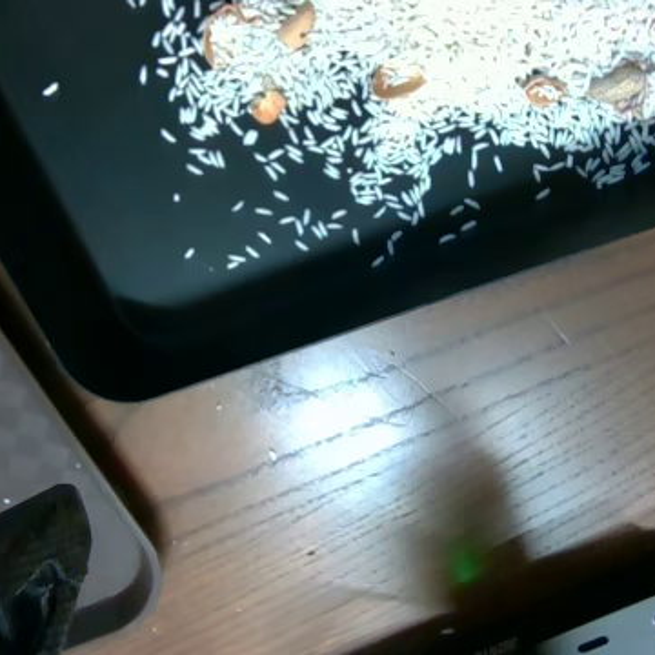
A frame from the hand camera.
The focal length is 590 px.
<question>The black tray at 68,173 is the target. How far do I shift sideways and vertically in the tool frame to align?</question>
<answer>12.1 centimetres to the left, 2.9 centimetres up</answer>
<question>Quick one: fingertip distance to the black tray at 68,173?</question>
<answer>20.6 centimetres</answer>
